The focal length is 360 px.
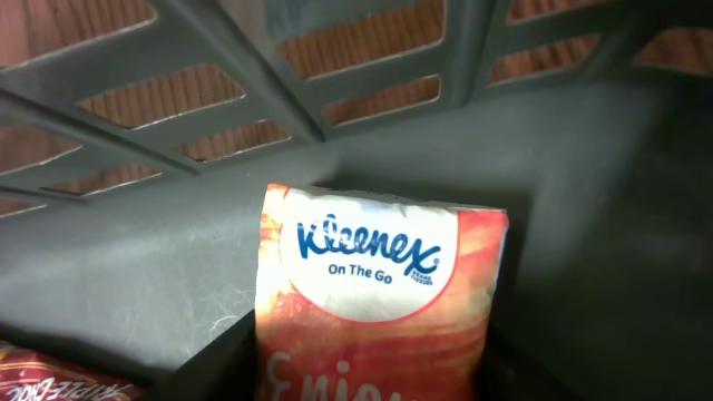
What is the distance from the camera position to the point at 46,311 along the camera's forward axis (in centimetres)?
11.6

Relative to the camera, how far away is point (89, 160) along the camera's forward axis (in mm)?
83

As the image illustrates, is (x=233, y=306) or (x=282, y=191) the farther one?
(x=233, y=306)

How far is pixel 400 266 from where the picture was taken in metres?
0.070

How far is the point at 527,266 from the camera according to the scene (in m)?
0.096

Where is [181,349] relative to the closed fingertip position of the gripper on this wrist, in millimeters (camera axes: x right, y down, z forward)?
(-53, 11, 13)

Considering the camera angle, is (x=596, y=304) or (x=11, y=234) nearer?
(x=596, y=304)

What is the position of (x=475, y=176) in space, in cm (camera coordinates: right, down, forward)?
(3.2, -0.7, 10.0)

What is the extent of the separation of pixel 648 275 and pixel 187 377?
10.8 centimetres

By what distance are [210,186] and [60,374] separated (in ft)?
0.227

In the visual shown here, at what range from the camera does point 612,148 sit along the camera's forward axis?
0.095 m

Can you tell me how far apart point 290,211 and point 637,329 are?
0.092m

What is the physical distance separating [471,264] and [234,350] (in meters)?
0.050

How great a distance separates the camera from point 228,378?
0.228 feet

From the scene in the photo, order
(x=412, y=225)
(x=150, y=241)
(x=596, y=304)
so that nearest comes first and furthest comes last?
(x=412, y=225) → (x=596, y=304) → (x=150, y=241)

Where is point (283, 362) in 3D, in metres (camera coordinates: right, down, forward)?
(-0.015, 0.032, 0.072)

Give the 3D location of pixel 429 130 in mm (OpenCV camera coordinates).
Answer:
(20, -20, 103)

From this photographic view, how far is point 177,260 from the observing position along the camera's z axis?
111mm

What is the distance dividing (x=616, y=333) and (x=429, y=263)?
61 mm

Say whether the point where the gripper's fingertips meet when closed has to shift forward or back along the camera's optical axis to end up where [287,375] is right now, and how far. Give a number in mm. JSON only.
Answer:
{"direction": "back", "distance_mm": 23}

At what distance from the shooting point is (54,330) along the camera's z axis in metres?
0.115

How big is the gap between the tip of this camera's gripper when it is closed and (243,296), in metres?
0.035

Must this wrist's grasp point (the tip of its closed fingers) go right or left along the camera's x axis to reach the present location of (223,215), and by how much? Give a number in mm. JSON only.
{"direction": "left", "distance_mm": 40}

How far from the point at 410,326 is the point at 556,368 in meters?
0.051

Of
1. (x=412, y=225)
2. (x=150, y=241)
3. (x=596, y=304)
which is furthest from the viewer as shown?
(x=150, y=241)

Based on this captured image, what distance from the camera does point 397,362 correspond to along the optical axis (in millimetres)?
70

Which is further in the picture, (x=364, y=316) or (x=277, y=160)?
(x=277, y=160)
